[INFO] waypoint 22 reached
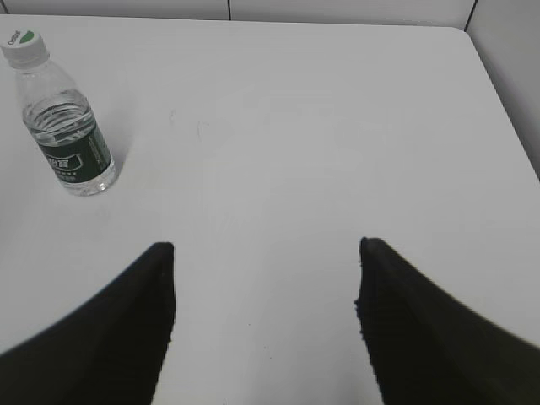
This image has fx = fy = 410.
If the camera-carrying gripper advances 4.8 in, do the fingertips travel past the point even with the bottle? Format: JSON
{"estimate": false}
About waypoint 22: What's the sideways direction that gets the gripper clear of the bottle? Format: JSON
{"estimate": "right"}
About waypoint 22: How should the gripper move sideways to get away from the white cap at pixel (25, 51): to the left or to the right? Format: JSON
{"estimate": "right"}
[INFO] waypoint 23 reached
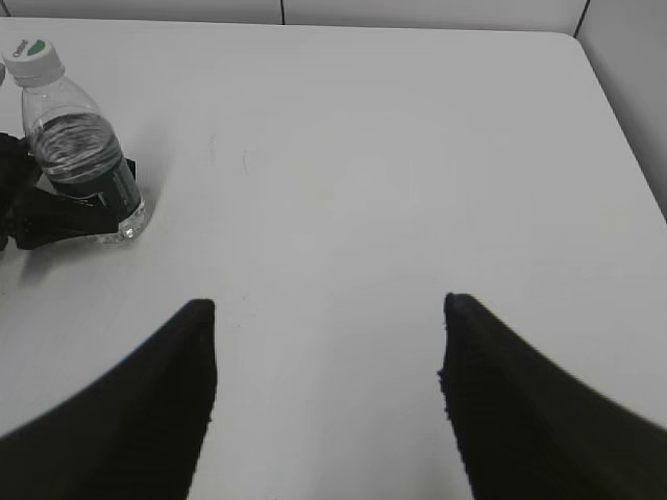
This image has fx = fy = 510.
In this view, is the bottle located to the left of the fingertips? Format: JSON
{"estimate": true}
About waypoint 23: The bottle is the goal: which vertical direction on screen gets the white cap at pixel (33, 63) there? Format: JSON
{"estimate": "down"}
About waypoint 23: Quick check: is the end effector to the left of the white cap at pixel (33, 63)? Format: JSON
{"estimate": false}
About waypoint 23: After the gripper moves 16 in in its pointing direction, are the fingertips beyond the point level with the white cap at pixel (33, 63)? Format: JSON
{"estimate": true}
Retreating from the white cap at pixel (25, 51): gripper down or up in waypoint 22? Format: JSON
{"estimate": "down"}
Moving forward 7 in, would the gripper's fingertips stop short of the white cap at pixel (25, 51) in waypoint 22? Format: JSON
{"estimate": true}
